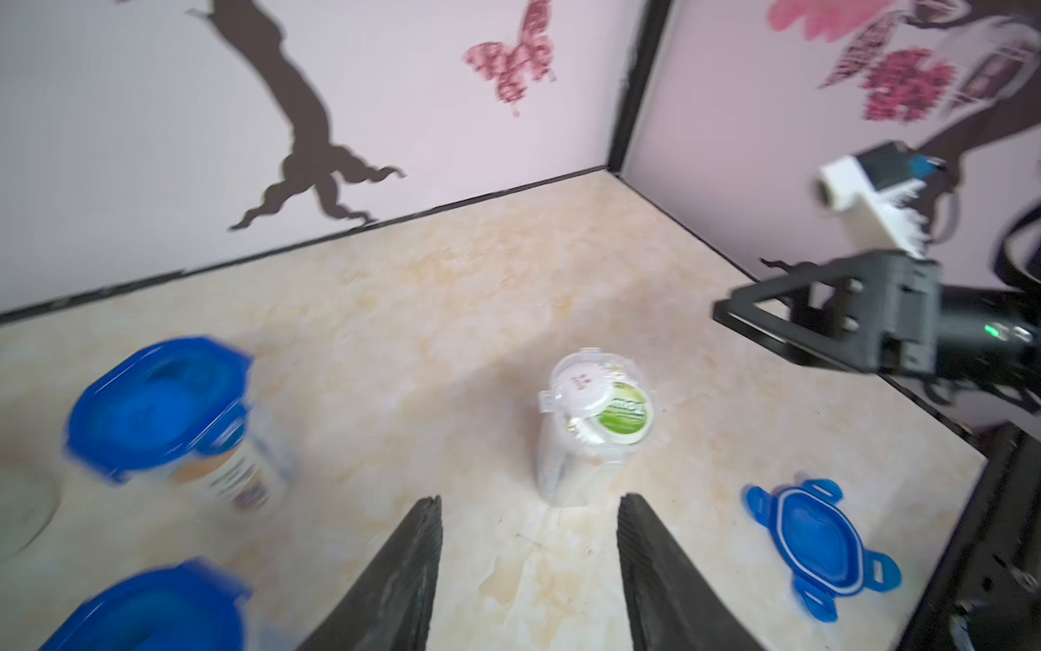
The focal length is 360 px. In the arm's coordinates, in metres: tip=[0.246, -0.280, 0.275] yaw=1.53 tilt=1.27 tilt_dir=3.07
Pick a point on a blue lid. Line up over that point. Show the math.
Blue lid: at (142, 416)
Going straight down, the gripper lands at: (491, 644)
Error right in the picture ≈ -0.214 m
Error up in the picture ≈ 0.079 m
Picture right, in the arm's axes = (cos(yaw), sin(yaw)) = (cos(1.53), sin(1.53)) = (0.041, 0.999)
Picture up, in the arm's axes = (-sin(yaw), cos(yaw)) = (-0.999, 0.041)
Move = error right × picture right + error up × picture up = -0.214 × (0.041, 0.999) + 0.079 × (-0.999, 0.041) = (-0.088, -0.211) m
Target = tip + move = (0.246, -0.280) + (-0.088, -0.211) = (0.158, -0.491) m
Length of the move = √((-0.088)² + (-0.211)²) = 0.229 m
Lined up before moving (within 0.02 m)? 0.229 ≥ 0.02, so no
